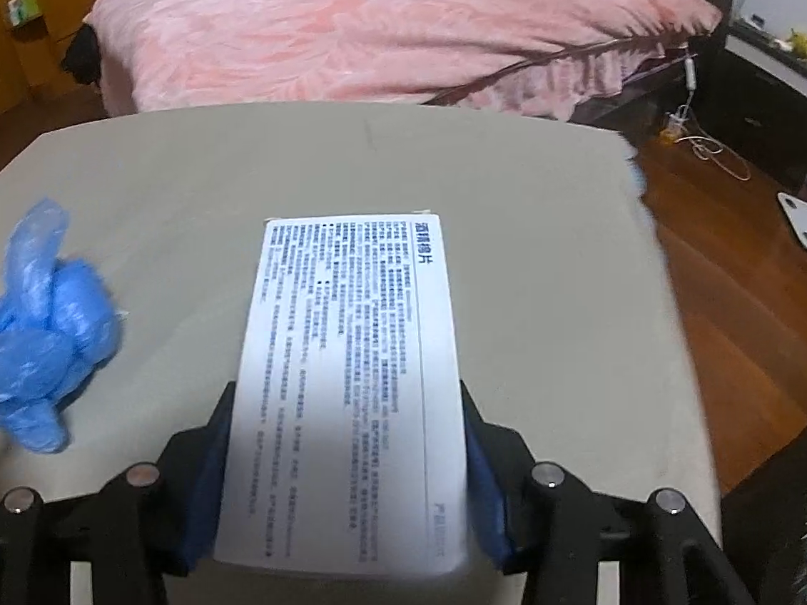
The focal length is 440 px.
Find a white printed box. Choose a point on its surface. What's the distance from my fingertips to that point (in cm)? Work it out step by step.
Where the fingertips would meet: pixel (349, 405), depth ≈ 12.9 cm
White printed box: pixel (352, 389), depth ≈ 9.9 cm
Forward = object depth - fingertip depth = 9.9 - 12.9 = -3.0 cm
Right of the fingertips ≈ 0.0 cm
Down from the fingertips ≈ -1.2 cm
Total distance = √(forward² + right² + down²) = √((-3.0)² + 0.0² + (-1.2)²) = 3.2 cm
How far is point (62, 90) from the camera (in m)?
2.316
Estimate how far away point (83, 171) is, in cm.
30.6
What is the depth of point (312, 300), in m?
0.116
